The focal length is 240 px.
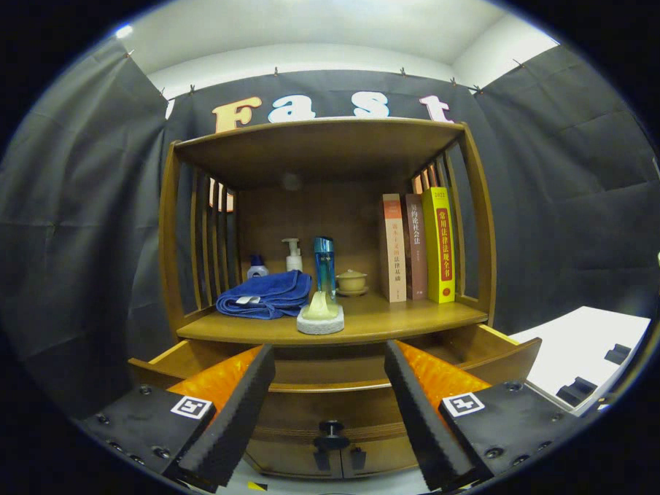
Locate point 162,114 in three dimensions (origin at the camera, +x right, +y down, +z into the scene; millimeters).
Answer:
(-1118, -1049, 1051)

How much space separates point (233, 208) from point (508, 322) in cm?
134.2

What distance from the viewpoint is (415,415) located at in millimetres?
68

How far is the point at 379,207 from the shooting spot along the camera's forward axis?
597mm

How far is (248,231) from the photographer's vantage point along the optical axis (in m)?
0.713

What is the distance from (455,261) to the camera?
46.3cm

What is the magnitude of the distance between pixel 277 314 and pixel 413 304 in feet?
0.941

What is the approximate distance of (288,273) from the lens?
0.529 metres

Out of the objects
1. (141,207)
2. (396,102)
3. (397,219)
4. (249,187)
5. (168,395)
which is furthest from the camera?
(396,102)

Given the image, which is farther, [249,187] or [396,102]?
[396,102]

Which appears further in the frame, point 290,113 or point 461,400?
point 290,113

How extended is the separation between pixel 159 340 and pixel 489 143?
79.52 inches

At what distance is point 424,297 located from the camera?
0.524m

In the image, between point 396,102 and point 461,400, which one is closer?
point 461,400

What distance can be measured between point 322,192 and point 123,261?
91.1 centimetres

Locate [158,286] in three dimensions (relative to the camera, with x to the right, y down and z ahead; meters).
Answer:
(-0.784, 0.201, 0.875)

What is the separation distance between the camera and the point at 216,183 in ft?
1.881

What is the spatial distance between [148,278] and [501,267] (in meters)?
1.634

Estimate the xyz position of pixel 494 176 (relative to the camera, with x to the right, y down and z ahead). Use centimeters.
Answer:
(83.3, -42.3, 95.2)

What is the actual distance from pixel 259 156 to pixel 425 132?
35.5cm

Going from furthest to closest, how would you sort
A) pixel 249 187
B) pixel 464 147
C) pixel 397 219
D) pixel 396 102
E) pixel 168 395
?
pixel 396 102 → pixel 249 187 → pixel 397 219 → pixel 464 147 → pixel 168 395

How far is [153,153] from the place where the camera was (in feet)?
3.230

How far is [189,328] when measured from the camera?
1.188ft
